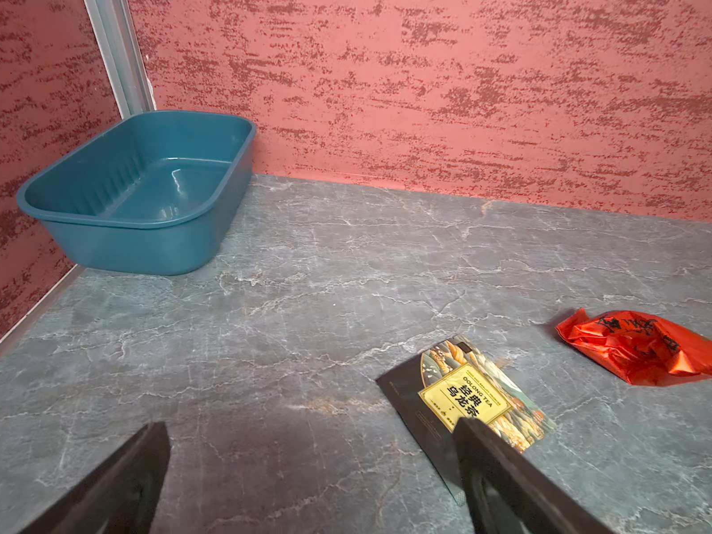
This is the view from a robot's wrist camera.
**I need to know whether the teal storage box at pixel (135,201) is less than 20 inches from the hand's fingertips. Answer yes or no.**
yes

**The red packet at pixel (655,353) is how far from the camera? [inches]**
8.3

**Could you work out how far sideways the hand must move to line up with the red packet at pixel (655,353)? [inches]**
right by 9.5

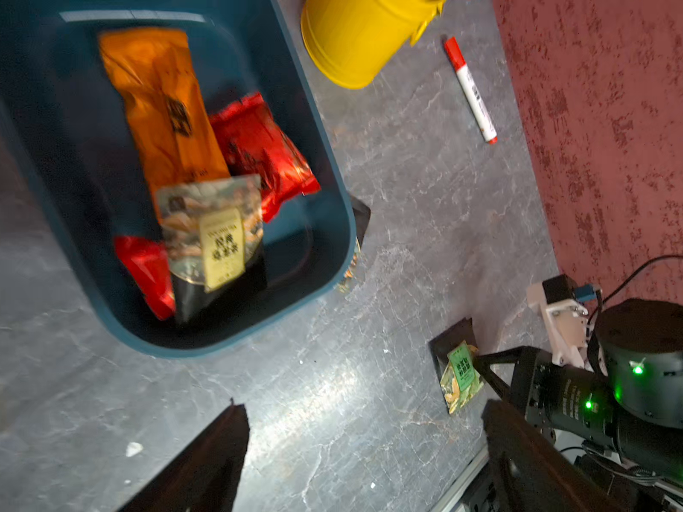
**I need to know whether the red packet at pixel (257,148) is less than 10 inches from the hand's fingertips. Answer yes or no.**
yes

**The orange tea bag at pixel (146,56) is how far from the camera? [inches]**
7.7

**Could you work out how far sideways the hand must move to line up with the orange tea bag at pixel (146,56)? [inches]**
left by 5.9

